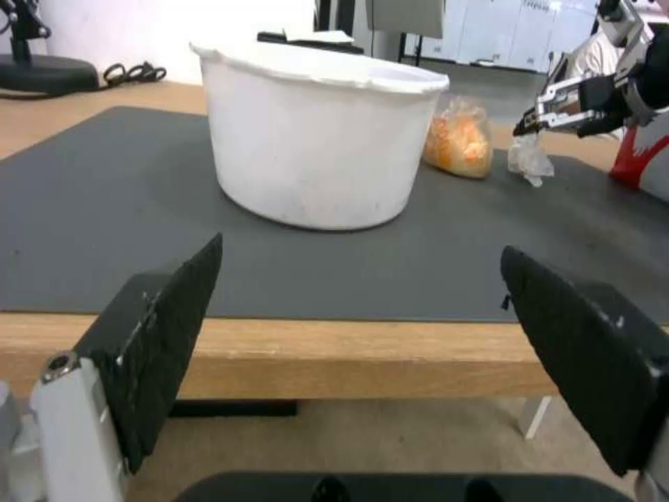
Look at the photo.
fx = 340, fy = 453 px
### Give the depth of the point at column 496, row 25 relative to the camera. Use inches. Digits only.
103.8

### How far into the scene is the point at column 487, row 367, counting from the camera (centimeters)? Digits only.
20.2

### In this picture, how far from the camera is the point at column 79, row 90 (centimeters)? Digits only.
54.8

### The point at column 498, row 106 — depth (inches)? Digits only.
119.7

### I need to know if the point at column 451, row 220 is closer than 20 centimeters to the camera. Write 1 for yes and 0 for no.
0

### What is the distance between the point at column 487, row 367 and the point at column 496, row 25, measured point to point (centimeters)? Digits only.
304.2

